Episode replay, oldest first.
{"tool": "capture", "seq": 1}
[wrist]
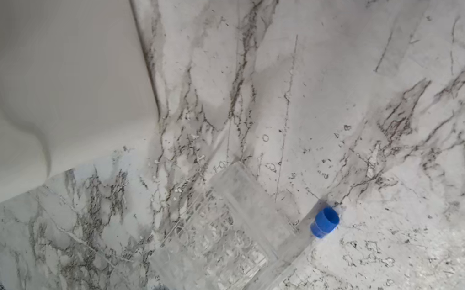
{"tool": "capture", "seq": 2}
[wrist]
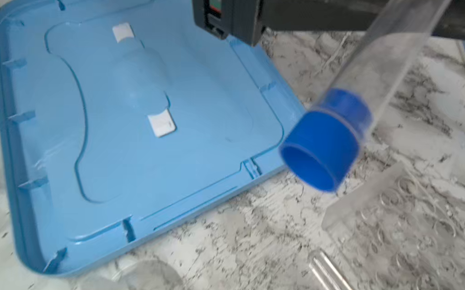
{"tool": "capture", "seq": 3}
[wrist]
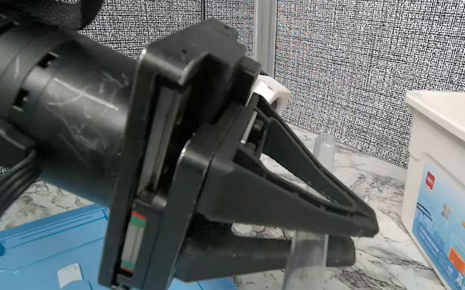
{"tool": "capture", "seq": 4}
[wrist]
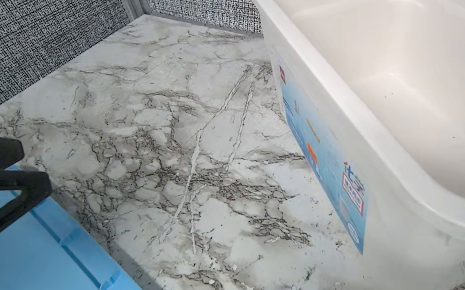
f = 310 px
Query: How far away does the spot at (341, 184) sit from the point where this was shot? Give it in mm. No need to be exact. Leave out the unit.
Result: 235
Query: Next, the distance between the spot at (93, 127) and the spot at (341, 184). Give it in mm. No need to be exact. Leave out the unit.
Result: 377
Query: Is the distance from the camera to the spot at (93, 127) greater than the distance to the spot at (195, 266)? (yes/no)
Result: Yes
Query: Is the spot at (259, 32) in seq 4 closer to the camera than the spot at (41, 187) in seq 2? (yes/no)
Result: No
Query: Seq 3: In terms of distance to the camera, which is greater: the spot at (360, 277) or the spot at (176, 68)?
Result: spot at (360, 277)
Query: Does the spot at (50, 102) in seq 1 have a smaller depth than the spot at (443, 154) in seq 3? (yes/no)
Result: Yes
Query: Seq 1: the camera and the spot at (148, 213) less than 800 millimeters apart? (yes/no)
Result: Yes
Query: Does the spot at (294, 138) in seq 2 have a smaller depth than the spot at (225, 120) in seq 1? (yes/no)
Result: Yes
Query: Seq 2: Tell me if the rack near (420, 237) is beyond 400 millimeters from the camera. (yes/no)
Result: No
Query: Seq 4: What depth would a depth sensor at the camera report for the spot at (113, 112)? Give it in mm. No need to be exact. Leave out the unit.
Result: 498
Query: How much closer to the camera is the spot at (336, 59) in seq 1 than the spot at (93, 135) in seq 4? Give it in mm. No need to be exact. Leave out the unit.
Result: 282
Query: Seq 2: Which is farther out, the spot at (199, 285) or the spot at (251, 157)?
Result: spot at (251, 157)
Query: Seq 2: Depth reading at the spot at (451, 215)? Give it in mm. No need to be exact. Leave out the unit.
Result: 231
